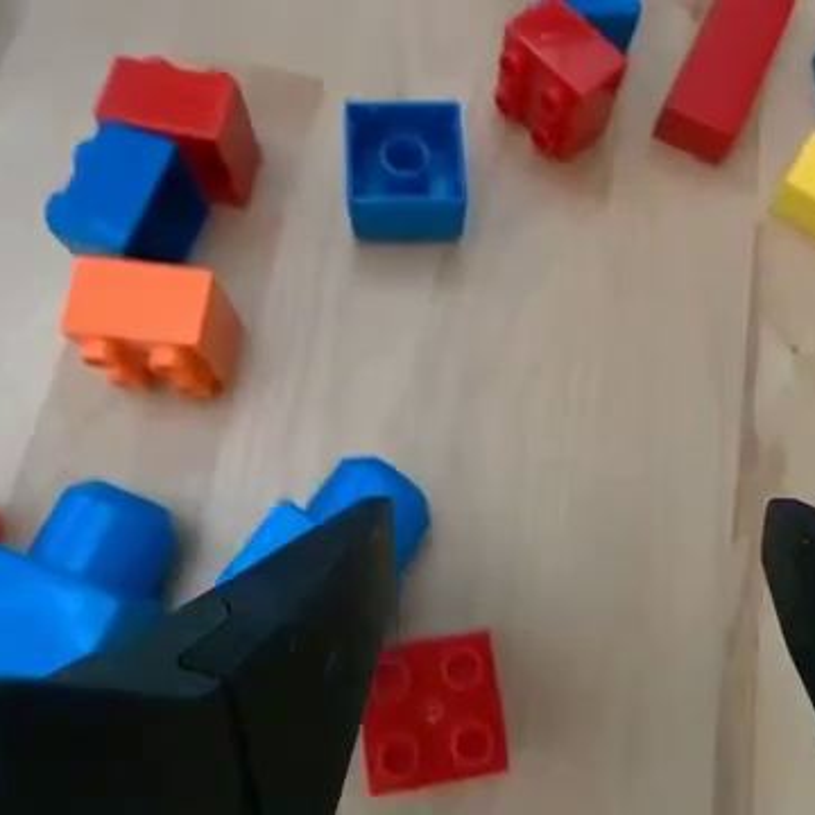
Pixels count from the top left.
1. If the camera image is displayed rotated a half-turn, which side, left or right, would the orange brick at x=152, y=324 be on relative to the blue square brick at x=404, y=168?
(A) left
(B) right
B
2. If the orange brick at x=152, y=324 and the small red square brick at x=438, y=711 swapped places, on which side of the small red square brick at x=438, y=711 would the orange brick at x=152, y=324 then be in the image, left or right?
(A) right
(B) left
A
